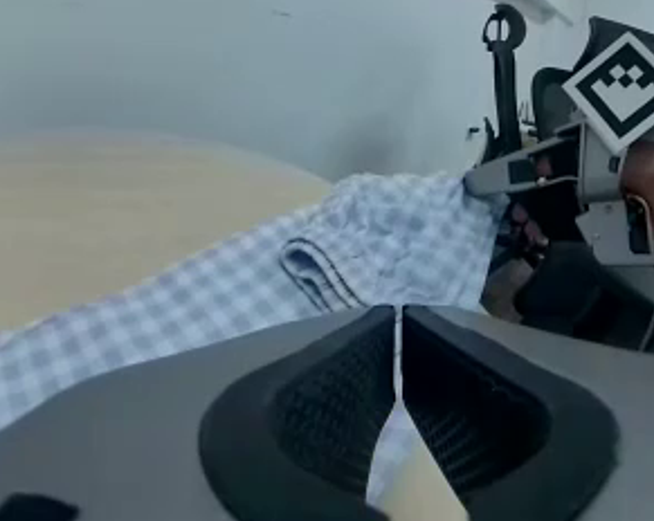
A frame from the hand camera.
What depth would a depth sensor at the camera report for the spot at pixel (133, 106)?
84.2cm.
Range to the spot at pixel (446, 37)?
142.8cm.
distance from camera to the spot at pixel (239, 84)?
98.7cm.
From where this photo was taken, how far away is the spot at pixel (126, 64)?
76.4cm.
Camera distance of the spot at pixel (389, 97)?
142.0cm.
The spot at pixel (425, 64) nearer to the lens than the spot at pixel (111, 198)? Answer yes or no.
No.
